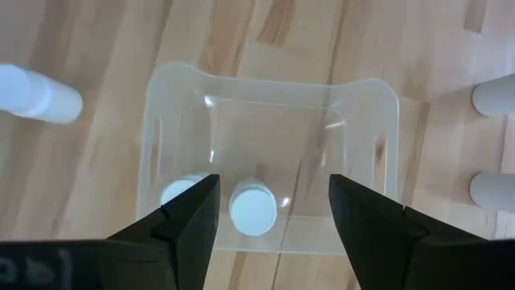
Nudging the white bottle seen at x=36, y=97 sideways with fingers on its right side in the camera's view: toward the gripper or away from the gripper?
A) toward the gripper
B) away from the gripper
B
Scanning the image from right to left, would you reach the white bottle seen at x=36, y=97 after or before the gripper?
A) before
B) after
B
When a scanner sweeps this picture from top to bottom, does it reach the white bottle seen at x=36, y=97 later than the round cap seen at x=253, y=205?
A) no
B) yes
A
